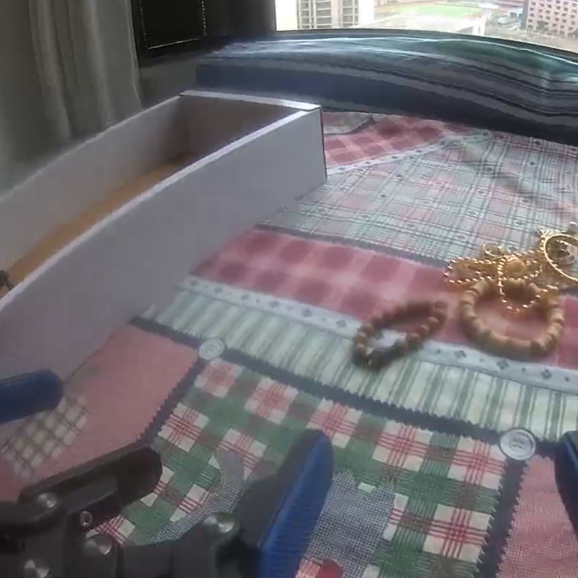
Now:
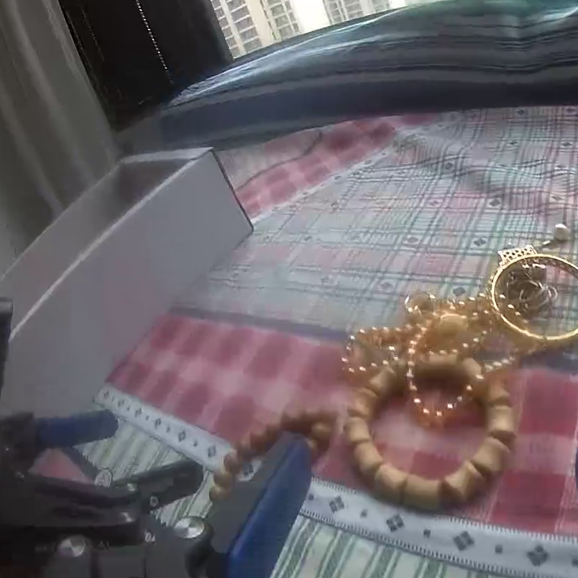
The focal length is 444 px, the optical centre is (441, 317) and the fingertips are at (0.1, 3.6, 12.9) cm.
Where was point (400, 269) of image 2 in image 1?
[468, 228]
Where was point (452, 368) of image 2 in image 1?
[524, 287]
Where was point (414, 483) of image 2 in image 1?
[515, 341]
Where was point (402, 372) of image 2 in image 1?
[494, 283]
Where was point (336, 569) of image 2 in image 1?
[469, 390]
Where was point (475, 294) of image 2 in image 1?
[525, 251]
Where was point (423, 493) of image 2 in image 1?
[521, 347]
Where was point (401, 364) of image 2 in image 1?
[492, 280]
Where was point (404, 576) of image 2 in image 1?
[513, 394]
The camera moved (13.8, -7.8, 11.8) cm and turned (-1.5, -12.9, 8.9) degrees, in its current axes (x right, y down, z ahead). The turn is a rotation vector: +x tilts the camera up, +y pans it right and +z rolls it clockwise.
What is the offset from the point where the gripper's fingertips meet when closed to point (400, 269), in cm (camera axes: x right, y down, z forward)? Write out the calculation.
In image 1: (468, 228)
Lens distortion: small
Without the rotation = (468, 228) rotated by (1.5, 12.9, -8.9) degrees = (556, 201)
Shift in x = 556 - 400 = 156 px
Pixels from centre = 556 - 441 = 115 px
Depth = (focal length × move right - pixels from centre × move ahead) / shift = (444 × 13.8 - 115 × 11.8) / 156 = (6127.2 - 1357) / 156 = 4770.2 / 156 = 30.6 cm
Right of the camera = (x - centre x) × depth / focal length = (400 - 441) × 30.6 / 444 = -2.8 cm
Down from the camera = (y - centre y) × depth / focal length = (269 - 317) × 30.6 / 444 = -3.3 cm
From the fingertips = (right, down, depth) - fingertips = (-2.8, -3.3, 30.6) - (0.1, 3.6, 12.9) = (-2.9, -6.9, 17.7) cm
Between the fingers? no
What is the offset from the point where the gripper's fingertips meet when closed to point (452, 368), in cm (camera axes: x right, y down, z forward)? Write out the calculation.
In image 1: (524, 287)
Lens distortion: small
Without the rotation = (524, 287) rotated by (1.5, 12.9, -8.9) degrees = (627, 251)
Shift in x = 627 - 452 = 175 px
Pixels from centre = 627 - 441 = 186 px
Depth = (focal length × move right - pixels from centre × move ahead) / shift = (444 × 13.8 - 186 × 11.8) / 175 = (6127.2 - 2194.8) / 175 = 3932.4 / 175 = 22.5 cm
Right of the camera = (x - centre x) × depth / focal length = (452 - 441) × 22.5 / 444 = 0.6 cm
Down from the camera = (y - centre y) × depth / focal length = (368 - 317) × 22.5 / 444 = 2.6 cm
From the fingertips = (right, down, depth) - fingertips = (0.6, 2.6, 22.5) - (0.1, 3.6, 12.9) = (0.5, -1.0, 9.6) cm
Between the fingers? no
